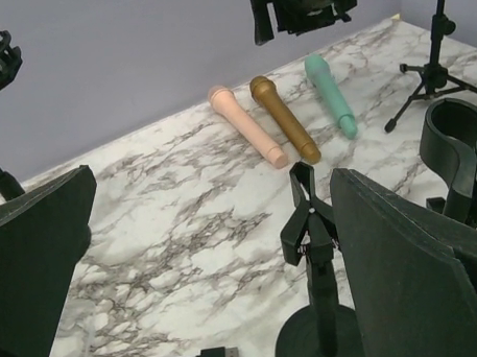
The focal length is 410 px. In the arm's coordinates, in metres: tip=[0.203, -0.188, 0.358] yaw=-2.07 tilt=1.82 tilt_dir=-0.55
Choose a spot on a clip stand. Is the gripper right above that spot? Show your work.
Clip stand: at (318, 341)
Where the gripper would land: below the image
Gap right in the image ~ 0.035 m
Gap up in the image ~ 0.086 m
Image right, in the arm's axes = (cos(yaw), sin(yaw)) = (cos(-2.07), sin(-2.07)) = (-0.479, -0.878)
Image up, in the arm's axes = (-sin(yaw), cos(yaw)) = (0.878, -0.479)
Move = gap right * image right + gap up * image up = 0.035 * (-0.479, -0.878) + 0.086 * (0.878, -0.479) = (0.059, -0.072) m
New position = tip + move = (0.203, -0.188) + (0.059, -0.072) = (0.262, -0.260) m
Length of the move = sqrt(0.059**2 + (-0.072)**2) = 0.093 m
Lined up (within 0.02 m)? 0.093 >= 0.02, so no
